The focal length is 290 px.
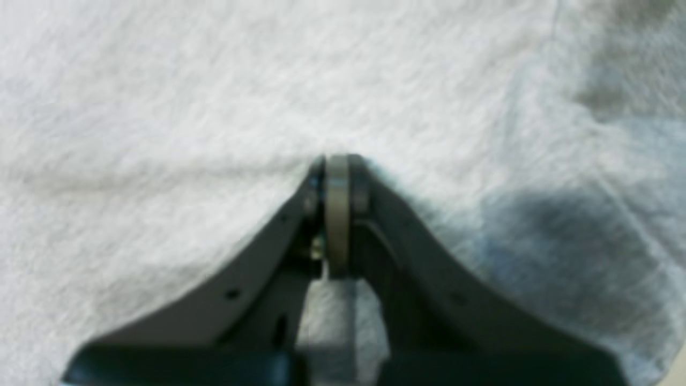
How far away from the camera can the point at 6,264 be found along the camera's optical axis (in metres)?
0.136

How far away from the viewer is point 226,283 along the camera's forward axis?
0.206 ft

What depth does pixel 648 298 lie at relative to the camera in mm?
109

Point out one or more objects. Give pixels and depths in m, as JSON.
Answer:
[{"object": "cloth", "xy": [162, 133], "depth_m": 0.134}]

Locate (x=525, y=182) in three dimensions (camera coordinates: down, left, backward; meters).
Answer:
(-0.005, -0.077, -0.124)

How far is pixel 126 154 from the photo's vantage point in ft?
0.437

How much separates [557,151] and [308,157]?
0.106m

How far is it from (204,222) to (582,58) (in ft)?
0.624

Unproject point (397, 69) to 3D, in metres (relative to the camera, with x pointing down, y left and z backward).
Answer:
(-0.057, -0.025, -0.136)

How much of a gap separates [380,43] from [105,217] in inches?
5.93

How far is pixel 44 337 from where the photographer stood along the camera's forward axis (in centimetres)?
13.9

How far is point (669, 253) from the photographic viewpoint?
0.114 meters

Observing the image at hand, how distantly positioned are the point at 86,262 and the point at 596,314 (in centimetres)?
21.7

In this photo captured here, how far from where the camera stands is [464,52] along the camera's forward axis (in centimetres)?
13.6

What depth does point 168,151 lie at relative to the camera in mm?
134
